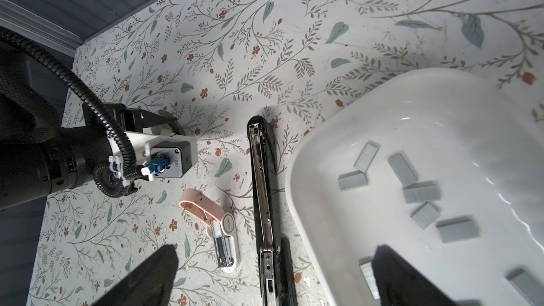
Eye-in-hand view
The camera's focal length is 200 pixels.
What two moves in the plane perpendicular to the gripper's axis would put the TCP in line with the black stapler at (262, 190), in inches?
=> left by 0.5 inches, then down by 2.5 inches
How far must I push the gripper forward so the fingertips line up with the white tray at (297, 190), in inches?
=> approximately 3.3 inches
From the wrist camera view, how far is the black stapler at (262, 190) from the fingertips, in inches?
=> approximately 5.4 inches
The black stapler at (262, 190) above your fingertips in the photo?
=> yes
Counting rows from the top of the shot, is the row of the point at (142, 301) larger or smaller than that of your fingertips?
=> larger
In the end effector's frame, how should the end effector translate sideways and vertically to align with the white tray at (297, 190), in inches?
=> right by 0.9 inches, then down by 1.3 inches
